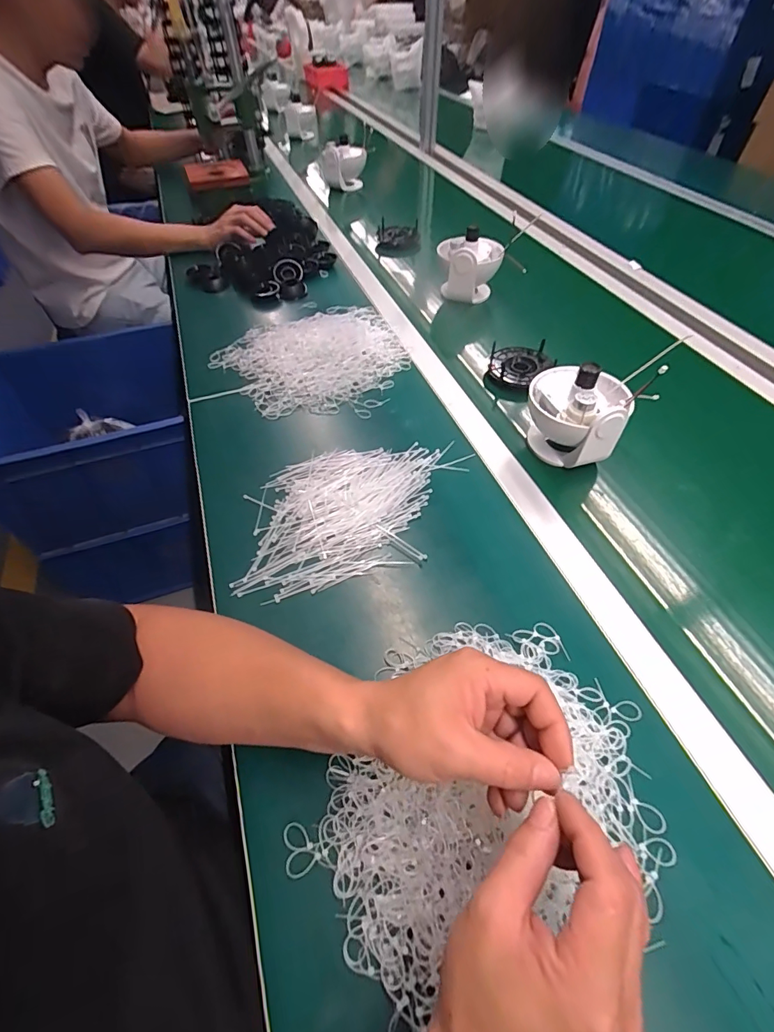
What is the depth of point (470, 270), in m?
0.763
